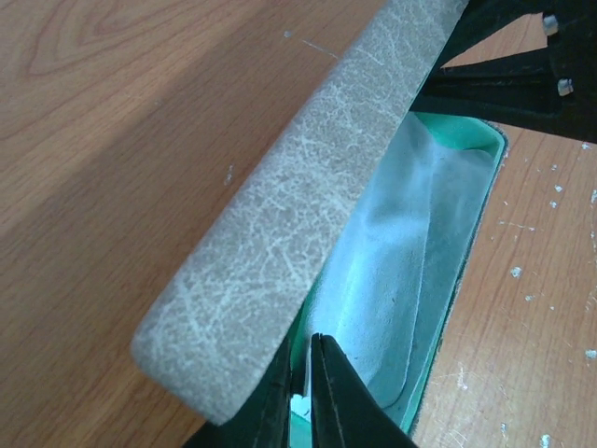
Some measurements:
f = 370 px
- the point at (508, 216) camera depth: 17.8 centimeters.
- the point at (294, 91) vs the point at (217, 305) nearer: The point at (217, 305).
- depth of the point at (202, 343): 6.1 centimeters.
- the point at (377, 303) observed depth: 13.8 centimeters.
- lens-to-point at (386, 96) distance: 9.2 centimeters.
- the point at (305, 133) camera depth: 8.2 centimeters.
